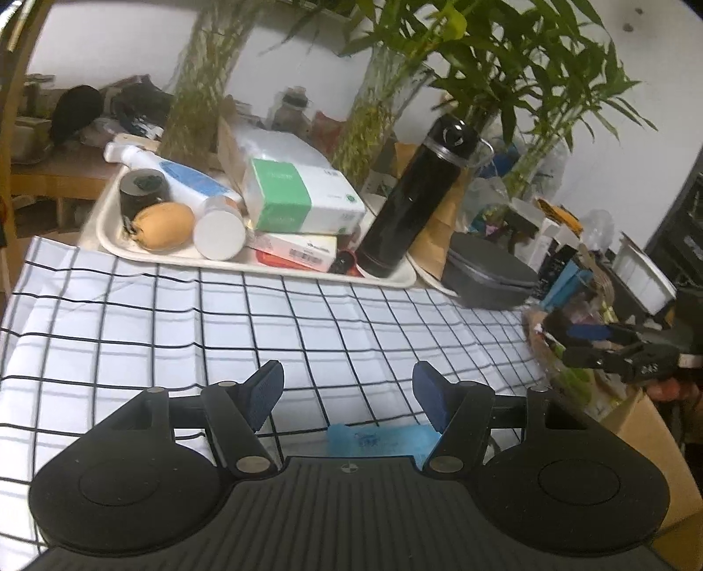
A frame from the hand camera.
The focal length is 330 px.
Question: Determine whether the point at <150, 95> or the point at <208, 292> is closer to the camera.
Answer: the point at <208, 292>

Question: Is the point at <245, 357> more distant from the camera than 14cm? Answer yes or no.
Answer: yes

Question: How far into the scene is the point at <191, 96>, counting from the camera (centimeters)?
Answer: approximately 33.3cm

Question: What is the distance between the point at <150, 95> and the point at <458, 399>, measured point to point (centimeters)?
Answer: approximately 73.6cm

